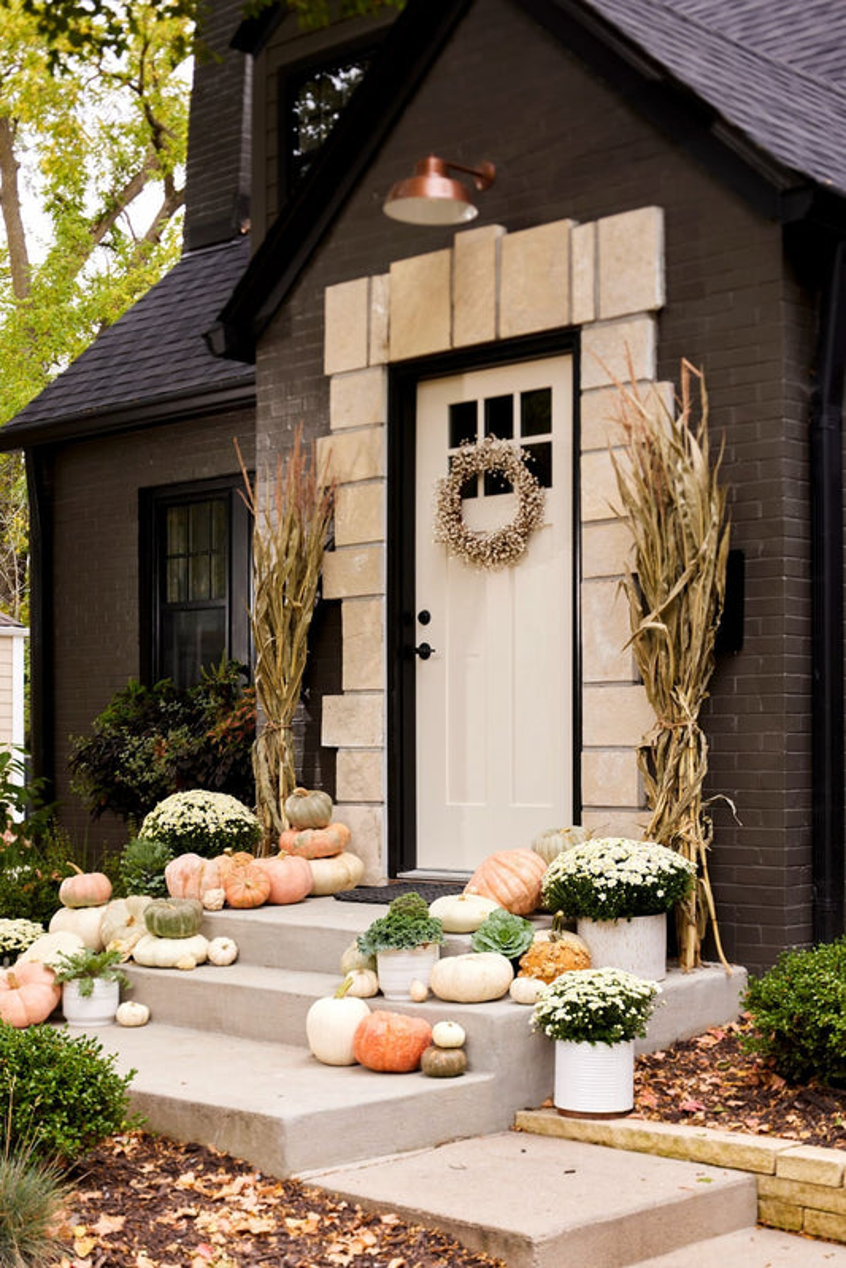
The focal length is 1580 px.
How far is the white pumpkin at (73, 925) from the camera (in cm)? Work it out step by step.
Edges: (48, 928), (101, 928)
True size ≈ 24.2 cm
Apparent size = 101 − 48 = 53 px
Distance from the camera = focal length × true size ÷ apparent size = 1580 × 24.2 ÷ 53 = 721.4 cm
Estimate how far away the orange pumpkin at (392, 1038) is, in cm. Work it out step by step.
Edges: (353, 1041), (431, 1041)
True size ≈ 27.1 cm
Apparent size = 431 − 353 = 78 px
Distance from the camera = focal length × true size ÷ apparent size = 1580 × 27.1 ÷ 78 = 548.9 cm
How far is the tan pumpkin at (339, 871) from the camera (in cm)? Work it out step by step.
Edges: (310, 872), (364, 872)
True size ≈ 25.4 cm
Apparent size = 364 − 310 = 54 px
Distance from the camera = focal length × true size ÷ apparent size = 1580 × 25.4 ÷ 54 = 743.2 cm
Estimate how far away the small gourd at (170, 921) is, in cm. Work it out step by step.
Edges: (144, 918), (203, 918)
True size ≈ 25.6 cm
Apparent size = 203 − 144 = 59 px
Distance from the camera = focal length × true size ÷ apparent size = 1580 × 25.6 ÷ 59 = 685.6 cm
